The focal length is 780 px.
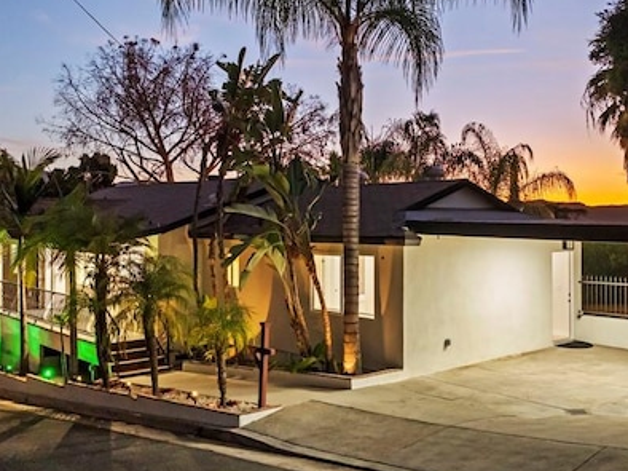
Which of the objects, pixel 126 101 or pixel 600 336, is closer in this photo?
pixel 600 336

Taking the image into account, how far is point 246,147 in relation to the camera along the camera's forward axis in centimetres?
1447

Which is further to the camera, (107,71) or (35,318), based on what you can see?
(107,71)

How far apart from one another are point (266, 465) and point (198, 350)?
21.5 ft

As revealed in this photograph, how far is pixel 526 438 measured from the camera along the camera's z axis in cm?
953

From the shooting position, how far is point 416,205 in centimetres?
1470

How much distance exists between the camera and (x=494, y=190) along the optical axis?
94.7 ft

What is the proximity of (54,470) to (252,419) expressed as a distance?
2.83m

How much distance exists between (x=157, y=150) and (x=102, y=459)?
888 inches

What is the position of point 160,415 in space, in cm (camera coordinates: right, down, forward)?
(-230, 269, 1188)

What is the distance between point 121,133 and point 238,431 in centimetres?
2229

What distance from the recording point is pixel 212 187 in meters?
20.0

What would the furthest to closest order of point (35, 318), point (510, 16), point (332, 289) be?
point (35, 318) → point (332, 289) → point (510, 16)

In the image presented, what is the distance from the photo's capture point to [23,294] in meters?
16.3

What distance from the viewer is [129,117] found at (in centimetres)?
3058

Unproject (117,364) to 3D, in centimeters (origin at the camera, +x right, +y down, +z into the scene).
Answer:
(-371, 242, 1494)

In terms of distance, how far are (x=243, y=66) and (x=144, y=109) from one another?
55.7ft

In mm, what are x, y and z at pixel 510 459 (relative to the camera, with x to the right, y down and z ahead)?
(2195, 2484, 8801)

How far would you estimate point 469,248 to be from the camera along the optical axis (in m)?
14.8

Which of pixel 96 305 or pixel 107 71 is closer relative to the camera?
pixel 96 305

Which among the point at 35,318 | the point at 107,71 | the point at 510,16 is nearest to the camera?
the point at 510,16

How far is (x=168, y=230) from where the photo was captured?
660 inches

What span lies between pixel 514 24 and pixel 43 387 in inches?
420
